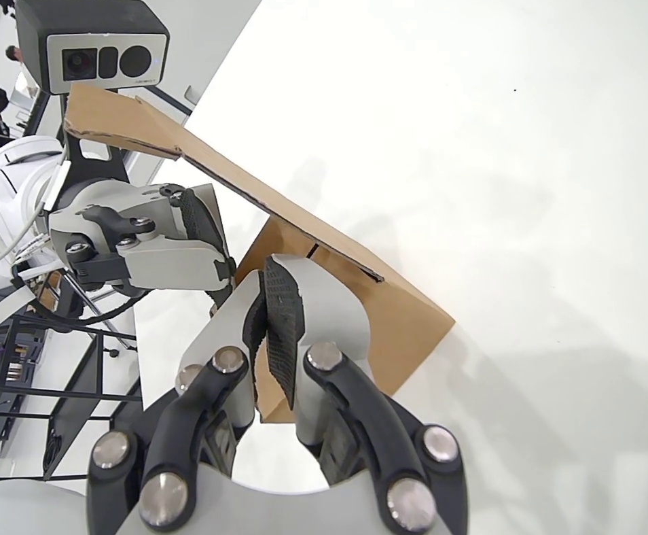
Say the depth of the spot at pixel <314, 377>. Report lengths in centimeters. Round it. 8 cm
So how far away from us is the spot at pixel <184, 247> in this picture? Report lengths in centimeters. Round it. 14 cm
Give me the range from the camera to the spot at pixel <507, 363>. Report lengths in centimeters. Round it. 16 cm
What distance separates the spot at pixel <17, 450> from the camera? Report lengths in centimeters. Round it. 293 cm
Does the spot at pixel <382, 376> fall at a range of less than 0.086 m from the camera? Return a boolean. false
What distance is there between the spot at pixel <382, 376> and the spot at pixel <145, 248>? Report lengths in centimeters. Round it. 13 cm
